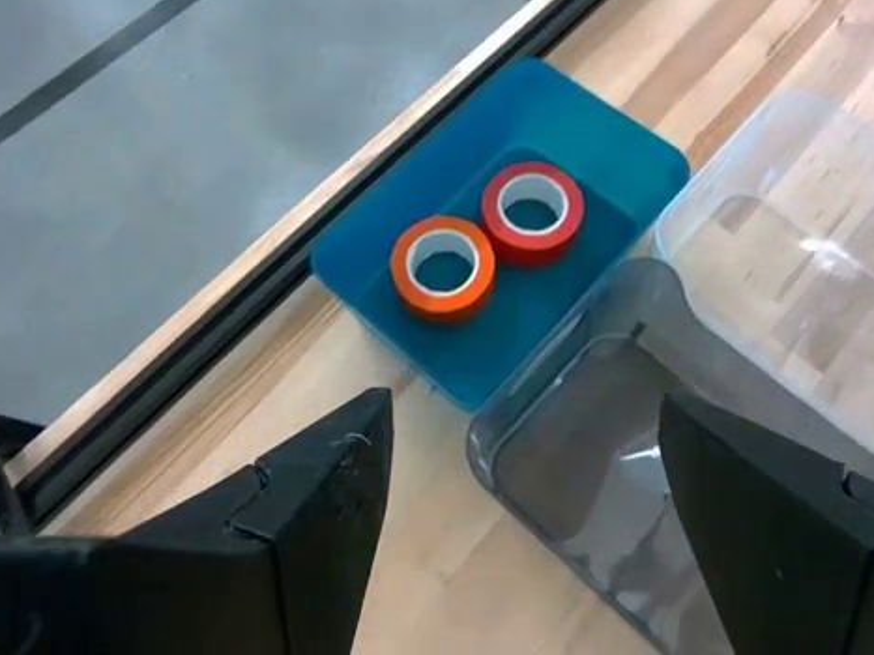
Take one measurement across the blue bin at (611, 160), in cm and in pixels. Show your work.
Physical size ≈ 18.9 cm
Edges: (385, 337), (603, 101)
Apparent size = √((603 − 385)² + (337 − 101)²) = 321 px
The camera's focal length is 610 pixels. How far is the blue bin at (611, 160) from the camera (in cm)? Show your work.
Depth = focal length × physical size ÷ apparent size = 610 × 18.9 ÷ 321 = 35.9 cm
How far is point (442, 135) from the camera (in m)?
0.345
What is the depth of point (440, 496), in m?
0.334
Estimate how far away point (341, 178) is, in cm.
40.1
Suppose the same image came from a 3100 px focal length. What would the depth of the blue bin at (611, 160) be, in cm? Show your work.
Depth = focal length × physical size ÷ apparent size = 3100 × 18.9 ÷ 321 = 182.5 cm
